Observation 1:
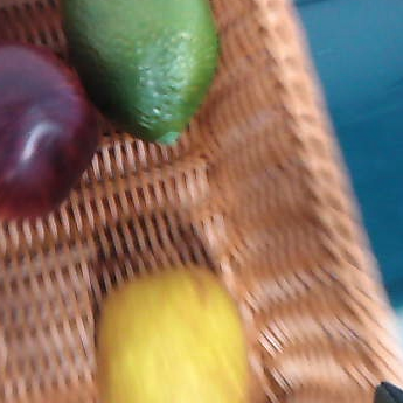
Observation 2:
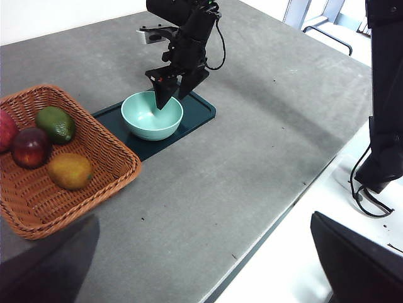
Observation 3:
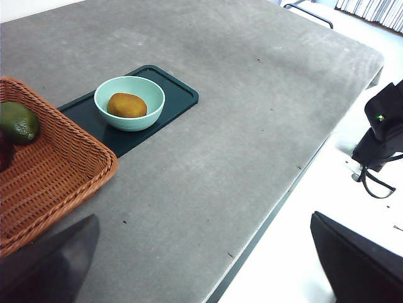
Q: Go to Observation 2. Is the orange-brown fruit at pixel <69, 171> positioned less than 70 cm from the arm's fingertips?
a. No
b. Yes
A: b
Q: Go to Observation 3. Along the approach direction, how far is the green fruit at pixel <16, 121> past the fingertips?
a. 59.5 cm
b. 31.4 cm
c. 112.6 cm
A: b
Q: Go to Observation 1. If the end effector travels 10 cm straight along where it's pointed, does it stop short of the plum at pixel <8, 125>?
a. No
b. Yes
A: a
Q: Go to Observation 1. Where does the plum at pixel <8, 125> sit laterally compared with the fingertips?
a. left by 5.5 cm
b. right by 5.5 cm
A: a
